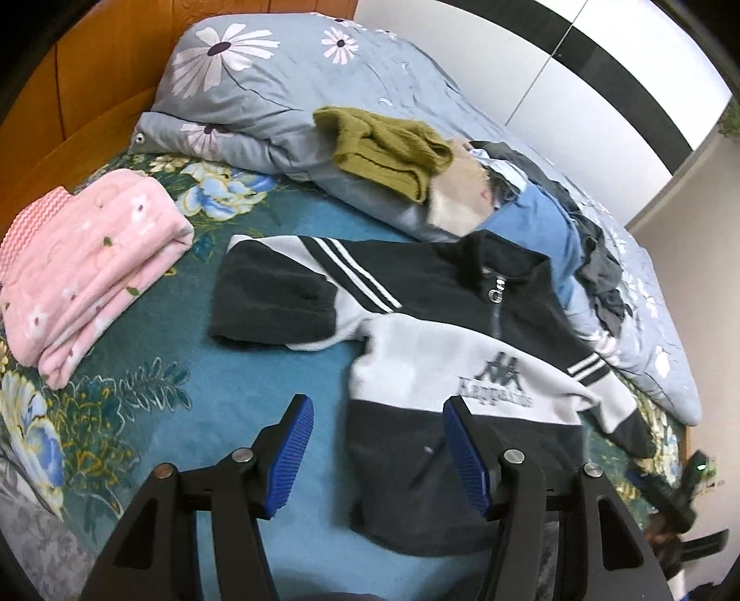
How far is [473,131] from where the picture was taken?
2.632ft

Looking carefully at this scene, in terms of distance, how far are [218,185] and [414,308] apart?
1.284ft

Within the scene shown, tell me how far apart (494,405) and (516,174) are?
405mm

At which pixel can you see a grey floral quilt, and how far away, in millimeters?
(287,93), 400 millimeters

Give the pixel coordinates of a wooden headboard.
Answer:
(69, 83)

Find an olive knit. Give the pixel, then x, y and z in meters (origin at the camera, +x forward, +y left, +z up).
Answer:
(388,143), at (0.411, -0.025, 0.305)

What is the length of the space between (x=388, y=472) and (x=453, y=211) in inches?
14.82

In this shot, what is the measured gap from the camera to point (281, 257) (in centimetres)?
32.0

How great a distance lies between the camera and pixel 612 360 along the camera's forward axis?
466mm

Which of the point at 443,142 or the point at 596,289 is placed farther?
the point at 596,289

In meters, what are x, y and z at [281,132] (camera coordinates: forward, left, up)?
(0.383, 0.155, 0.323)

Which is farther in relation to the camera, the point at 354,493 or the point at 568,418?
the point at 568,418

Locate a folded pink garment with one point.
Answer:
(93, 268)

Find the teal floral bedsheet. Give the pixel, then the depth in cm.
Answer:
[222, 397], 26.0 cm

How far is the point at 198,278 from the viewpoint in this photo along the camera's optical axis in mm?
315

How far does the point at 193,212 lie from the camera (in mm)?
359

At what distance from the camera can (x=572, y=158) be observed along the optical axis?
113.2cm

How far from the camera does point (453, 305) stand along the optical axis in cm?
39.9

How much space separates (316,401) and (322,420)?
0.02m

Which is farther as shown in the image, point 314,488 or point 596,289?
point 596,289

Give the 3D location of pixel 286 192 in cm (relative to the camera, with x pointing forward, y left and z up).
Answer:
(42.7, 14.6, 22.1)

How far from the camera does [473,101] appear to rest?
3.718 feet
